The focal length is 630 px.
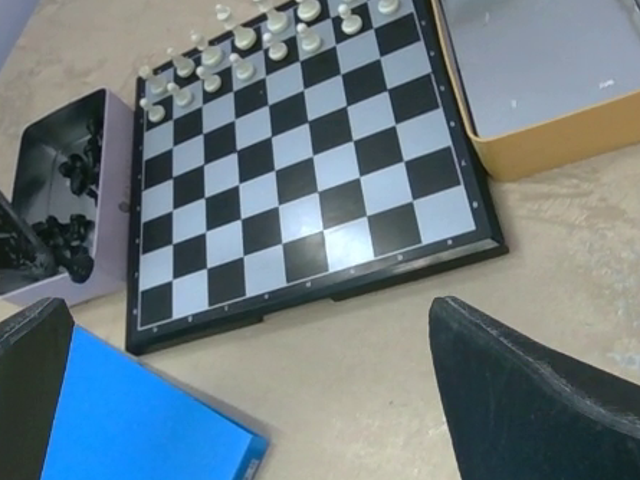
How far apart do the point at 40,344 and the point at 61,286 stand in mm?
398

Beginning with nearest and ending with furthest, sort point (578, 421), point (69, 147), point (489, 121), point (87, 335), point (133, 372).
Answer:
point (578, 421)
point (489, 121)
point (133, 372)
point (87, 335)
point (69, 147)

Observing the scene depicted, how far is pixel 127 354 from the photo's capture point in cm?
47.5

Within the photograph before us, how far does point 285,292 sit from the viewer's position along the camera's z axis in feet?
1.38

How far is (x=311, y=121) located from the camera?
474 millimetres

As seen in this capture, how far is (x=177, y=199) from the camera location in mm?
502

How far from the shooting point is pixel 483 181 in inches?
15.72

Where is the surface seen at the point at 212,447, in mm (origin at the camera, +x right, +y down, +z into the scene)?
(-70, 133, 394)

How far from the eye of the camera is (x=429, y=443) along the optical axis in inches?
14.15

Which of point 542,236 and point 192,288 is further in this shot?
point 192,288

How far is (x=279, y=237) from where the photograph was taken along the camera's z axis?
0.44 m

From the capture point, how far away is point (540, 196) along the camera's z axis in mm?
393

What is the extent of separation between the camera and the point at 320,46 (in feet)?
1.65

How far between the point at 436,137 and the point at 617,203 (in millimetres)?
115

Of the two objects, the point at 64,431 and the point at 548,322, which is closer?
the point at 548,322

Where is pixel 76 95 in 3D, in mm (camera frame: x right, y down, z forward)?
(-266, -158, 660)

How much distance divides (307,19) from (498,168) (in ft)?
0.73

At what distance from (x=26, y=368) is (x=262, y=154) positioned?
0.38 m

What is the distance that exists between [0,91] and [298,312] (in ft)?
1.79

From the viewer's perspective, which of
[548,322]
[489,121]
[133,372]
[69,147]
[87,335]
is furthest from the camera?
[69,147]

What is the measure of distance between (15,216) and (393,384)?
0.788ft

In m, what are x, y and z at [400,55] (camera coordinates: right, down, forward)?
(0.057, -0.134, 0.464)

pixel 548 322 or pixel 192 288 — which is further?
pixel 192 288
